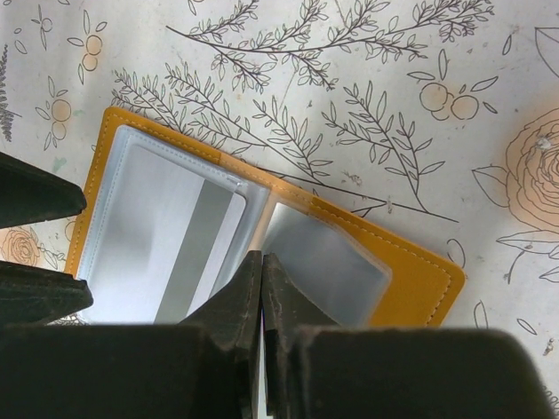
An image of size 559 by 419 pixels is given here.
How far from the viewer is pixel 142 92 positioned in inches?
6.64

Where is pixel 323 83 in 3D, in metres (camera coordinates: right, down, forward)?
(0.016, -0.047, 0.143)

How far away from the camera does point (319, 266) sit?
144 millimetres

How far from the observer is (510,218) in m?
0.129

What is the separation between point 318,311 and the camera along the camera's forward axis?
0.290 ft

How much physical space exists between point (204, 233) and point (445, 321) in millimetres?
96

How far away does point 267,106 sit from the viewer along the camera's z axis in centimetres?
15.1

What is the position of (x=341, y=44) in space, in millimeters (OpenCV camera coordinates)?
(22, -59, 140)

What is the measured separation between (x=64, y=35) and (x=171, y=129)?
0.075 m

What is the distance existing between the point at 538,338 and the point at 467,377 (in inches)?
4.93

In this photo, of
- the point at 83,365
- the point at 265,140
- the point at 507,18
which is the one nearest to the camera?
the point at 83,365

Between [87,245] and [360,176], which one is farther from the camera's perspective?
[87,245]

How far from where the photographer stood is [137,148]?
166 mm

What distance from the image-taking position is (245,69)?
152 millimetres

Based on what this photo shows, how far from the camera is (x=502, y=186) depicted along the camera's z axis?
129mm

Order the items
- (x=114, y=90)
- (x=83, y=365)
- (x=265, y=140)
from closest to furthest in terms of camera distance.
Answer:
(x=83, y=365)
(x=265, y=140)
(x=114, y=90)

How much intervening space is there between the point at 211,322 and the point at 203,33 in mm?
124

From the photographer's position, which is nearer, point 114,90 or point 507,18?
point 507,18

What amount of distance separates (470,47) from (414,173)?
0.044m

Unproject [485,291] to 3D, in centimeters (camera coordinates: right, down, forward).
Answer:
(7.1, 2.8, 13.4)

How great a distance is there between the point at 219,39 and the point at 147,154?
0.185 feet

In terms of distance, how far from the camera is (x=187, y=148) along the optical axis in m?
0.163

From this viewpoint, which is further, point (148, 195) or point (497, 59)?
point (148, 195)
